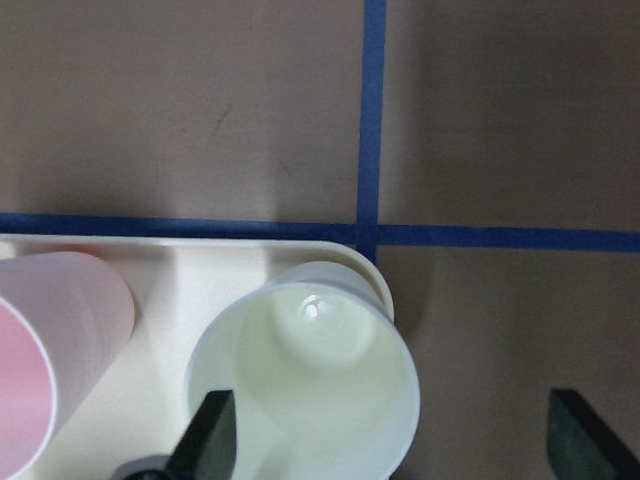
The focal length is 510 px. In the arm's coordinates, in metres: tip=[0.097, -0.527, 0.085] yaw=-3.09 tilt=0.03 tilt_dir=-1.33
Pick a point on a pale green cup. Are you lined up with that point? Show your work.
Pale green cup: at (306, 381)
Spot straight below the gripper: (386, 324)
Gap right in the image ≈ -0.039 m
Gap up in the image ≈ -0.029 m
Image right, in the arm's axes = (cos(yaw), sin(yaw)) = (cos(-3.09), sin(-3.09)) = (-0.999, -0.052)
Image up, in the arm's axes = (-sin(yaw), cos(yaw)) = (0.052, -0.999)
Move = gap right · image right + gap up · image up = -0.039 · (-0.999, -0.052) + (-0.029) · (0.052, -0.999) = (0.037, 0.031) m
New position = tip + move = (0.097, -0.527) + (0.037, 0.031) = (0.134, -0.496) m
Distance to move = √(0.037² + 0.031²) = 0.048 m
Lined up (within 0.02 m)? 0.048 ≥ 0.02, so no
